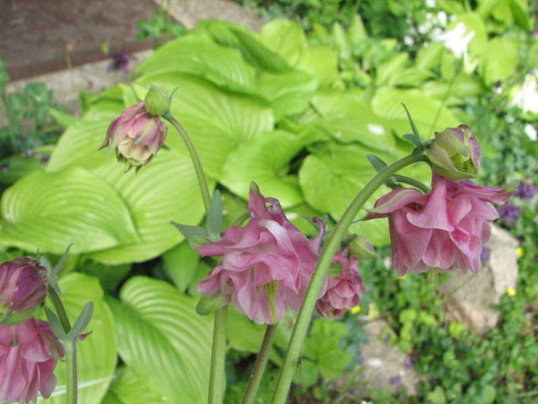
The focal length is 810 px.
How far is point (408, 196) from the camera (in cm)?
36.6
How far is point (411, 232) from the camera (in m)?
0.37
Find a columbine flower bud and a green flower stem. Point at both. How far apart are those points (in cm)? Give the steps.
Columbine flower bud: pixel (136, 135), depth ≈ 43.1 cm
Green flower stem: pixel (194, 160), depth ≈ 42.0 cm
Gap in the image plane ≈ 3.4 cm
Depth gap = 43.1 − 42.0 = 1.1 cm
Straight-line distance = √(gap in the image plane² + depth gap²) = √(3.4² + 1.1²) = 3.6 cm
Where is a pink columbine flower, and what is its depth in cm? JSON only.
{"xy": [440, 224], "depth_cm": 35.9}
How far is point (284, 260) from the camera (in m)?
0.37
